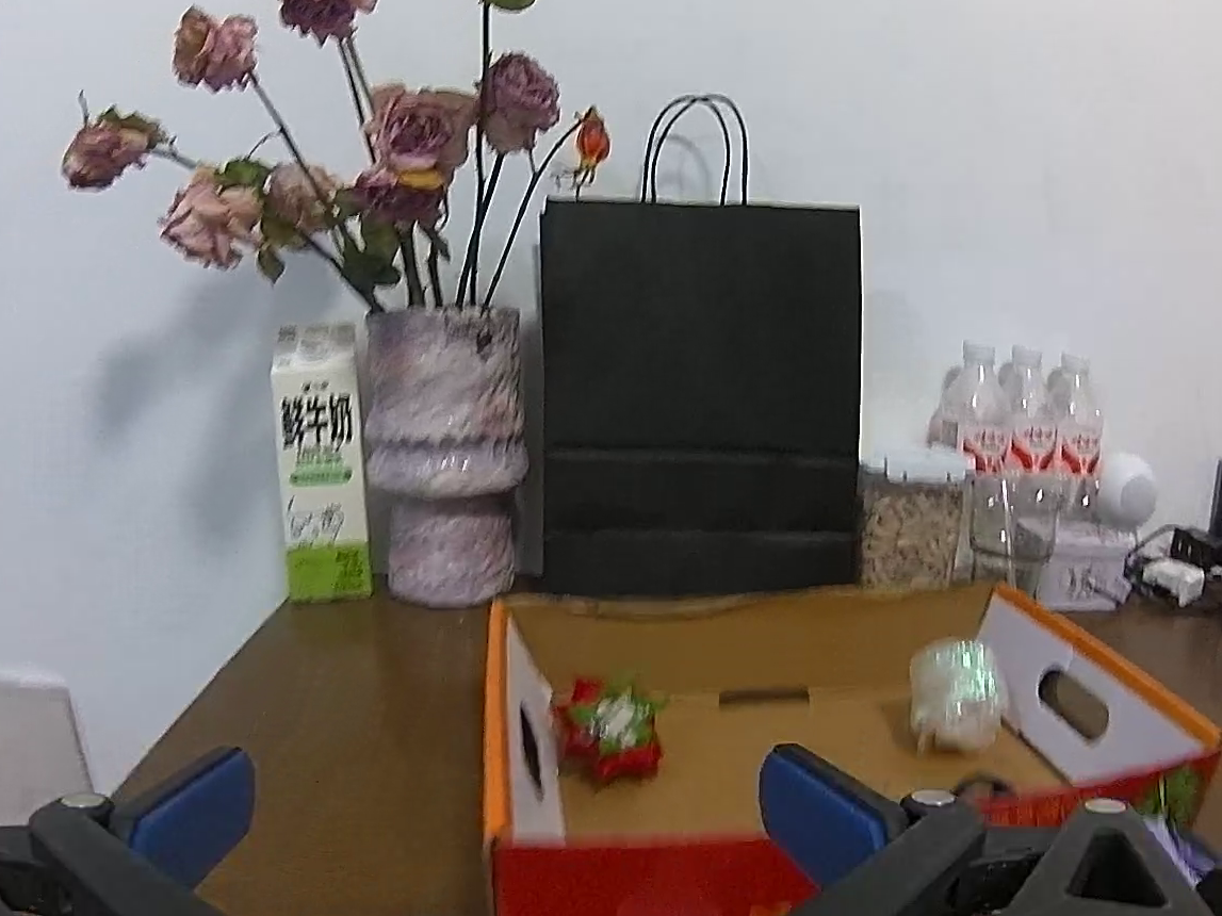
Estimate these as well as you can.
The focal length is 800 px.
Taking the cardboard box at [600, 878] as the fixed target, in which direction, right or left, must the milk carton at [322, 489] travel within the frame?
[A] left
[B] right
B
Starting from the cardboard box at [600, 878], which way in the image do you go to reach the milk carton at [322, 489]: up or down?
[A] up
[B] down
A
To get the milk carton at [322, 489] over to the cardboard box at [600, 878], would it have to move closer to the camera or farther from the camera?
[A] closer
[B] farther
A
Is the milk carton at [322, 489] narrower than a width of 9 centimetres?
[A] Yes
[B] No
A
